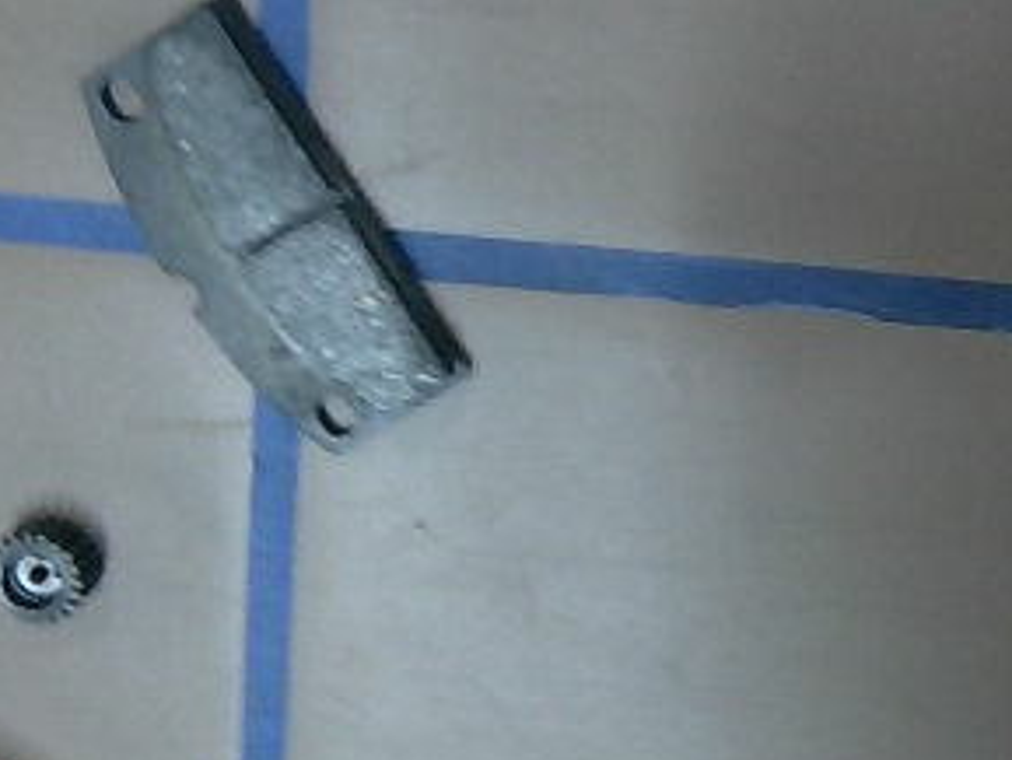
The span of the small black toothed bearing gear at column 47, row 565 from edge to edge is 2.2 centimetres.
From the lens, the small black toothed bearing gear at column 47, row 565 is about 34.2 centimetres away.
